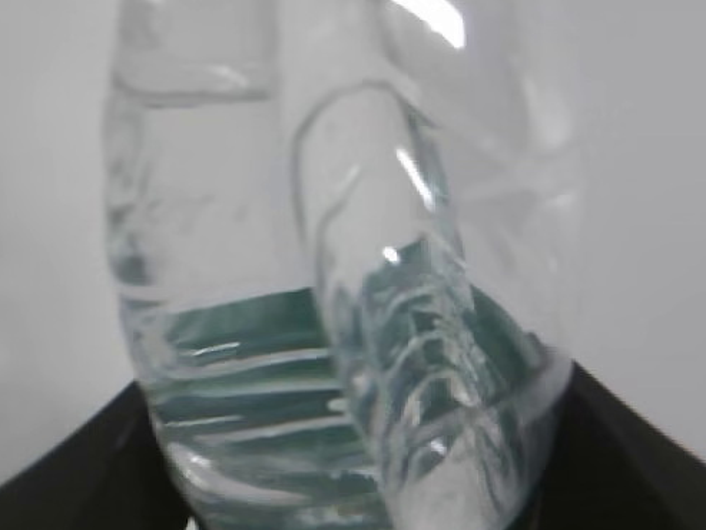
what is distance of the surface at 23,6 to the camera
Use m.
0.235

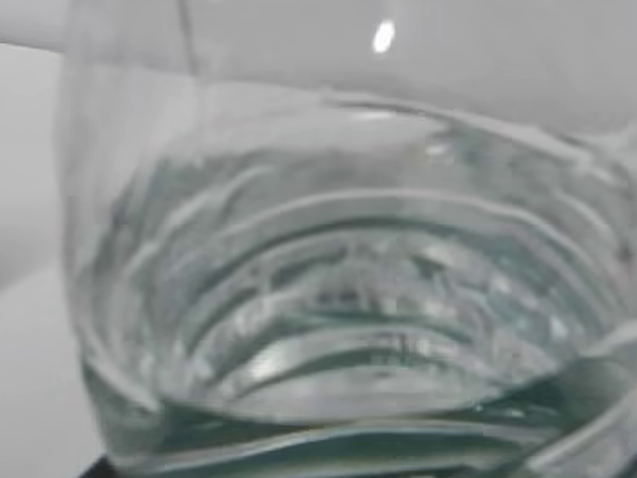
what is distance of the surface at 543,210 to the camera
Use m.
0.297

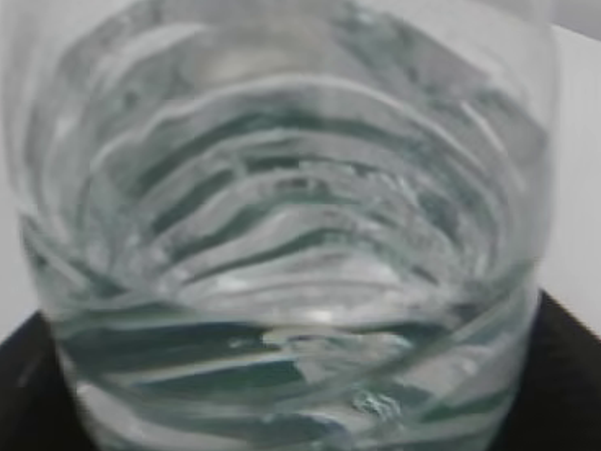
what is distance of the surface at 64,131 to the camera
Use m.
0.253

